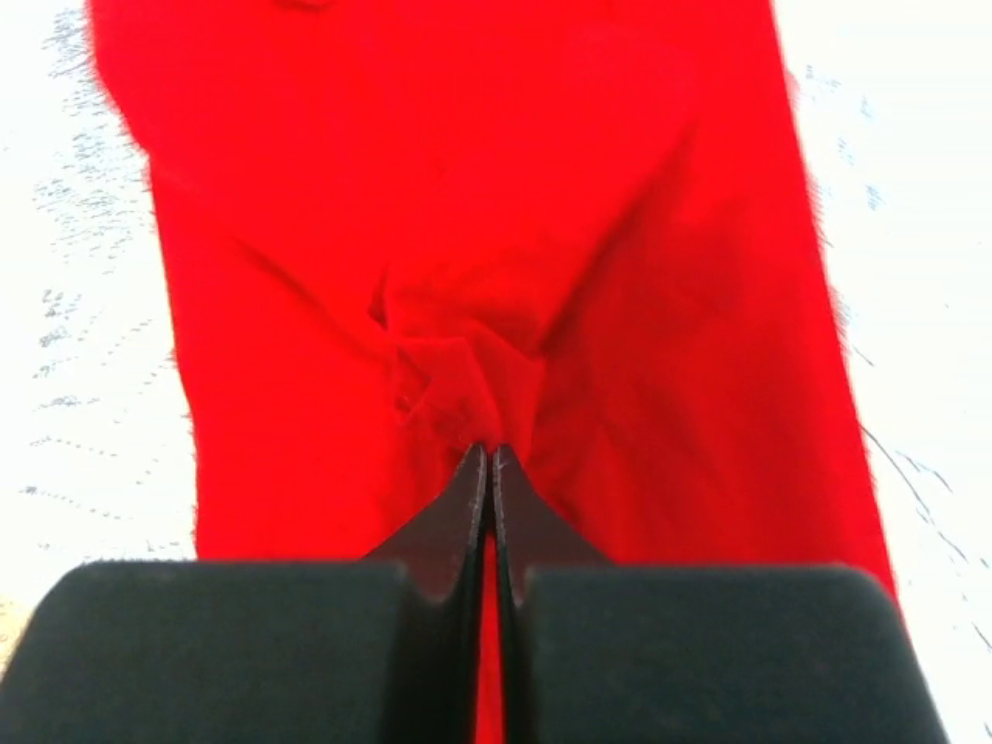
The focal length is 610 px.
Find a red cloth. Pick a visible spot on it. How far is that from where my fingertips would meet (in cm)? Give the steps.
Where the fingertips would meet: at (490, 457), depth ~ 14.9 cm
Red cloth: at (459, 223), depth ~ 18.0 cm
Ahead = object depth - fingertip depth = 18.0 - 14.9 = 3.1 cm
Right of the fingertips ~ -1.0 cm
Down from the fingertips ~ -6.5 cm
Distance = sqrt(ahead**2 + right**2 + down**2) = sqrt(3.1**2 + (-1.0)**2 + (-6.5)**2) = 7.3 cm
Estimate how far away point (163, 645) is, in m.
0.031
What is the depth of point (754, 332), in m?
0.179
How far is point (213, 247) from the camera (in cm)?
20.9
